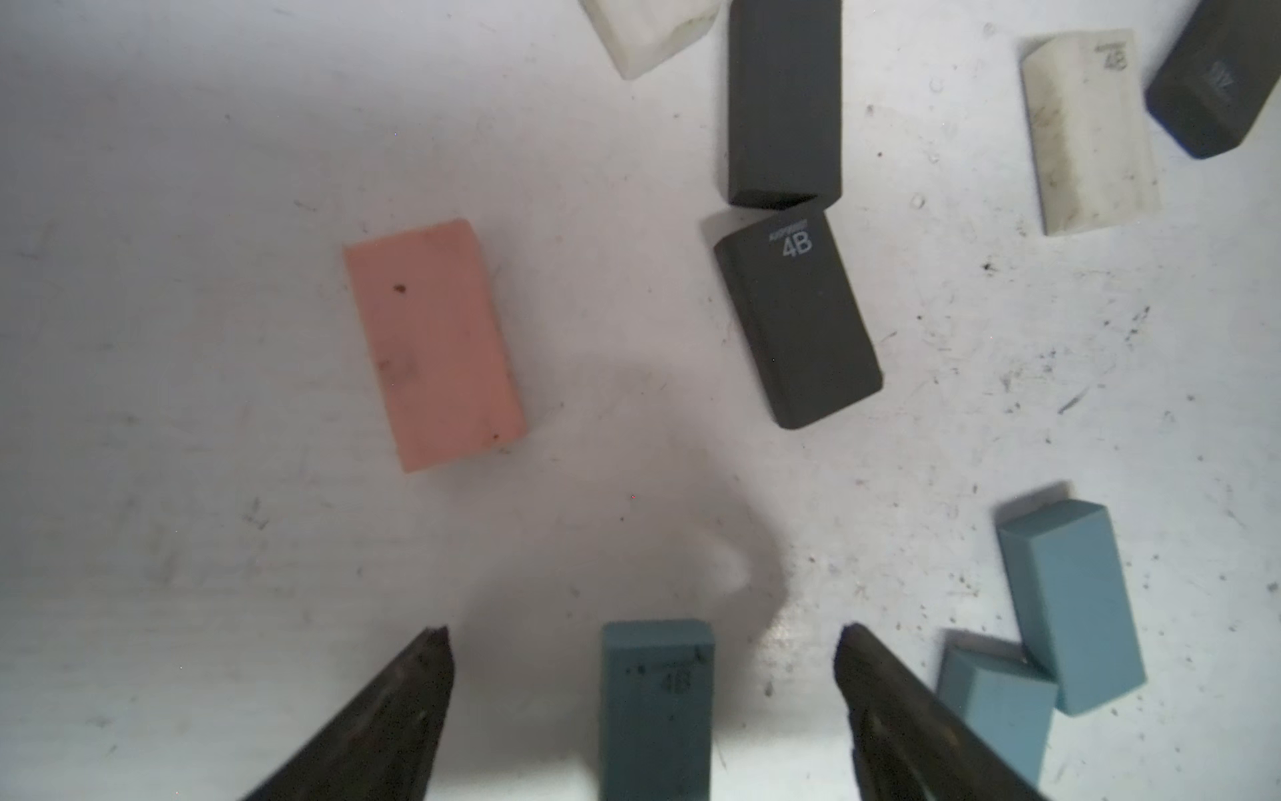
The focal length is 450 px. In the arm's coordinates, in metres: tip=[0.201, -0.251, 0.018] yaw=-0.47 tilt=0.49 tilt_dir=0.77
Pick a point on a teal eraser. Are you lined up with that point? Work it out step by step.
Teal eraser: at (655, 709)
Going straight down, the gripper lands at: (637, 644)
Gap right in the picture ≈ 0.003 m
Gap up in the picture ≈ -0.013 m
Picture right, in the arm's axes = (cos(yaw), sin(yaw)) = (cos(-0.47), sin(-0.47)) = (0.892, -0.453)
Picture up, in the arm's axes = (-sin(yaw), cos(yaw)) = (0.453, 0.892)
Move = gap right × picture right + gap up × picture up = 0.003 × (0.892, -0.453) + (-0.013) × (0.453, 0.892) = (-0.003, -0.013) m
Target = tip + move = (0.201, -0.251) + (-0.003, -0.013) = (0.198, -0.264) m
Distance to move = √((-0.003)² + (-0.013)²) = 0.013 m
Lined up (within 0.02 m)? 0.013 < 0.02, so yes
